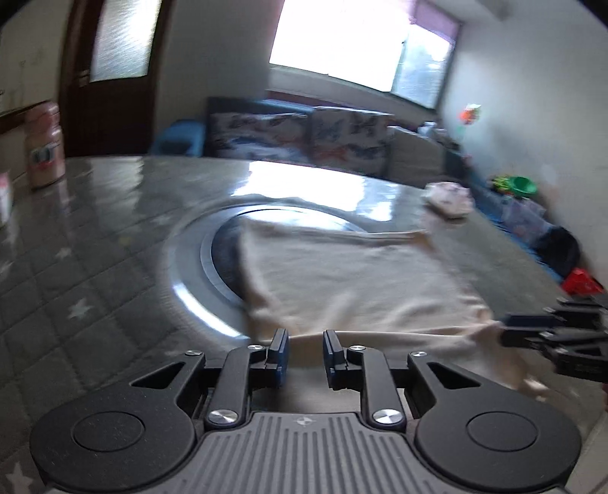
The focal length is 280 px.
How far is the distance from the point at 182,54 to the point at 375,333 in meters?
2.073

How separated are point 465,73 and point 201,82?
108.61 inches

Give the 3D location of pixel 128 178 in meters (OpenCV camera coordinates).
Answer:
(-0.307, -0.154, 0.401)

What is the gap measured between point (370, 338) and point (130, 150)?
2.267 m

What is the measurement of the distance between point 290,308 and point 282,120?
1733 mm

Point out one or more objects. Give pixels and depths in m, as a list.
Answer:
- round inset [198, 266]: 0.272 m

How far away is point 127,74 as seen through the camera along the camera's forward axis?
149.0 centimetres

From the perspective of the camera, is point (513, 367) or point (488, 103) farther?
point (488, 103)

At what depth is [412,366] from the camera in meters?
0.088

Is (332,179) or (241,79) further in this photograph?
(241,79)

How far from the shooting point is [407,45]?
224.0 centimetres

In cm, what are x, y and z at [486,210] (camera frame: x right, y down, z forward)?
(154.7, -48.7, 202.9)

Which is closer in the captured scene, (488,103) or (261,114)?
(261,114)

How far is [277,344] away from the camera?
118mm

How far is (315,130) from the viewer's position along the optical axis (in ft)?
5.774

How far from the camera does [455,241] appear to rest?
47.6 cm

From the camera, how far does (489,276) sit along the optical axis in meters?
0.396

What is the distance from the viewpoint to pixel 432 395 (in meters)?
0.065
